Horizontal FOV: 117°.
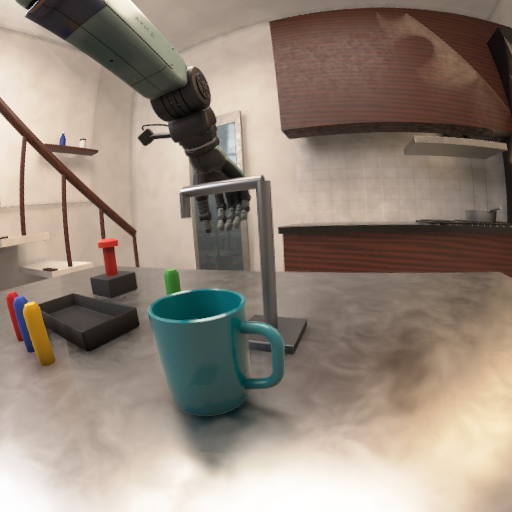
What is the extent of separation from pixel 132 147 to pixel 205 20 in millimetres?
1986

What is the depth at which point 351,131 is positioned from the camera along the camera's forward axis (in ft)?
5.863

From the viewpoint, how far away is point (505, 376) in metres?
0.152

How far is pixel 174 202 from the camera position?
9.401 ft

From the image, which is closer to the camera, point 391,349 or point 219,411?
point 219,411

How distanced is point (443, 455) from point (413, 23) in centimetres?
269.6

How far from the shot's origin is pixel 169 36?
2.112 meters

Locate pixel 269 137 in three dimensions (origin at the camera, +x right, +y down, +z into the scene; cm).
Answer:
(13.6, -119.1, 231.6)

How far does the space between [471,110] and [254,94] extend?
6.903 feet

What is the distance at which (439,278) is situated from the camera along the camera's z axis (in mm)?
542

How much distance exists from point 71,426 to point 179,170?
296.7 centimetres

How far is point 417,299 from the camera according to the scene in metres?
0.428

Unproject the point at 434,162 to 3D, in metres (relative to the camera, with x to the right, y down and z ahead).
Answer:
(1.630, -0.854, 1.762)

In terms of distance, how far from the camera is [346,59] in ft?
4.887

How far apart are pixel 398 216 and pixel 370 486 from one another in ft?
7.543

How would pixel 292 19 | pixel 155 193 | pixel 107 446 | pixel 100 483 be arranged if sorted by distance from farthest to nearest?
pixel 155 193
pixel 292 19
pixel 107 446
pixel 100 483

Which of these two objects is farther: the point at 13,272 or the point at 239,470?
the point at 13,272

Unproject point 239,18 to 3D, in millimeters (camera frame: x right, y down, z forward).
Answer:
(-191, -2748, 1956)

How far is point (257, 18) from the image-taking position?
1972 millimetres

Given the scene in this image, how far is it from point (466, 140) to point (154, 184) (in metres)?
3.305

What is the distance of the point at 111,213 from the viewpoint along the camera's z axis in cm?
178.2

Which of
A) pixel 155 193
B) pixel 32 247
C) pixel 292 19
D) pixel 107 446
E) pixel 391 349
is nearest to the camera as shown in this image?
pixel 107 446

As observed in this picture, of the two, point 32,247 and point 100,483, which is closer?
point 100,483
